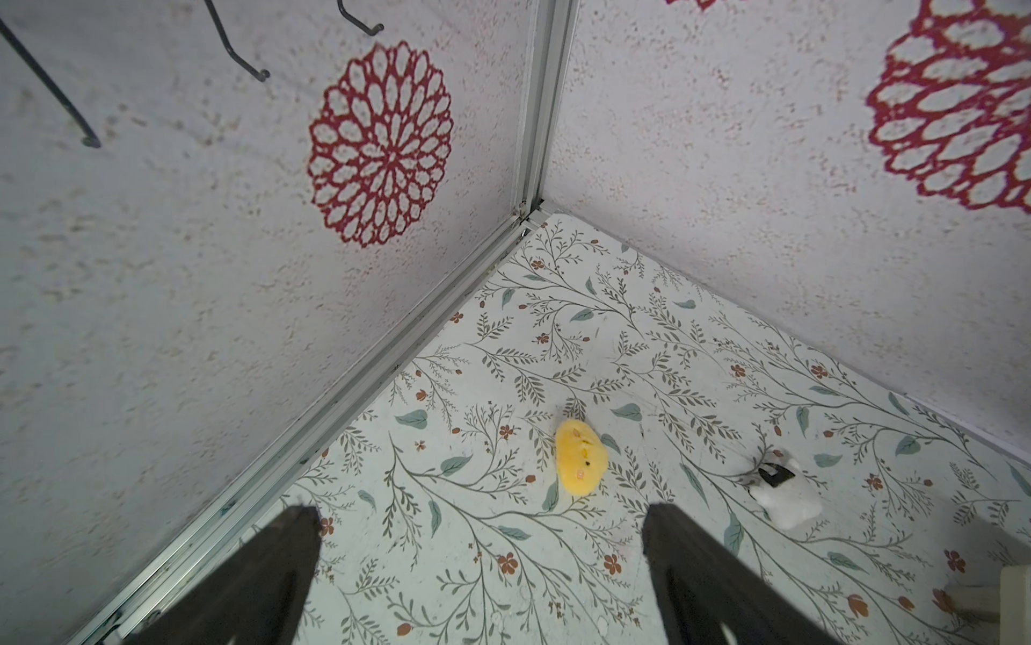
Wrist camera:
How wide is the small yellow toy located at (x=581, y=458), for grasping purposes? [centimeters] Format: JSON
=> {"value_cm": 4.7}
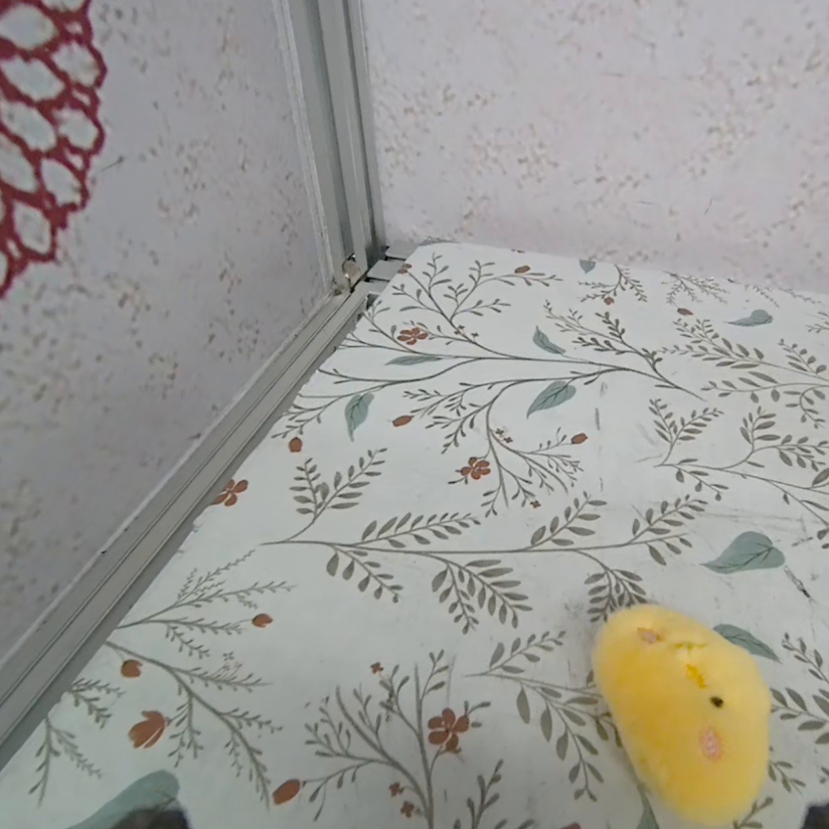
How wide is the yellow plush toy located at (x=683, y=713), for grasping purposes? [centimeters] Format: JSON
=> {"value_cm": 4.5}
